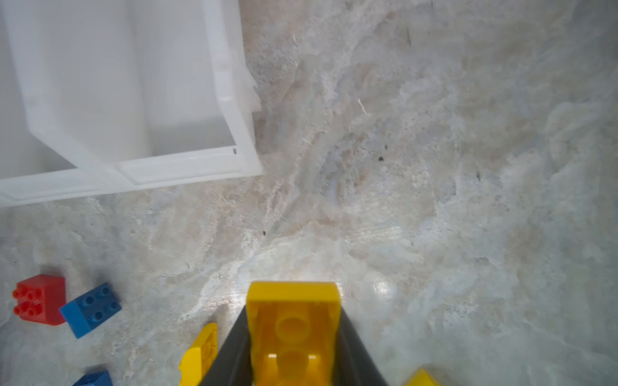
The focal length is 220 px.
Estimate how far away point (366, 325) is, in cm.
20.1
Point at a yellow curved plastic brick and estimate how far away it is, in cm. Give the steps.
Pixel: (293, 311)
Edge pixels: (250, 333), (335, 333)
Apparent span = 335 - 250 = 85 px
Physical span ≈ 3.0 cm
Depth = focal length · physical span / apparent span = 220 · 3.0 / 85 = 7.8 cm
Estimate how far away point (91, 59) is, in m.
0.155
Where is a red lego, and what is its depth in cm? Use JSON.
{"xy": [39, 295], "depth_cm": 21.9}
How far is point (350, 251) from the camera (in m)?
0.196
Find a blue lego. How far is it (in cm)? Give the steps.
Pixel: (84, 312)
Edge pixels: (82, 295), (100, 324)
Apparent span = √((100 - 82)² + (324 - 295)²) = 34 px
Physical span ≈ 3.1 cm
Depth = focal length · physical span / apparent span = 220 · 3.1 / 34 = 20.1 cm
